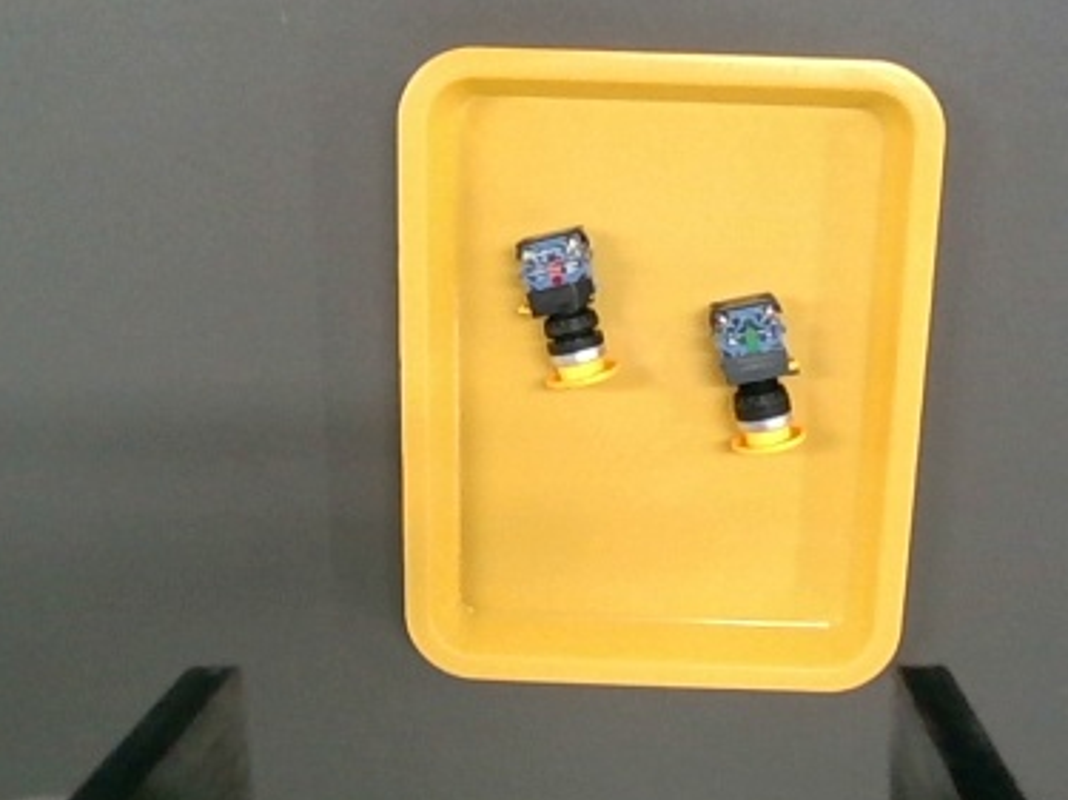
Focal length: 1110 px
In the real world, how wide is the yellow tray located at (596,539)?
About 26.2 cm
Distance of the yellow tray located at (596,539) from the lens?
About 60.5 cm
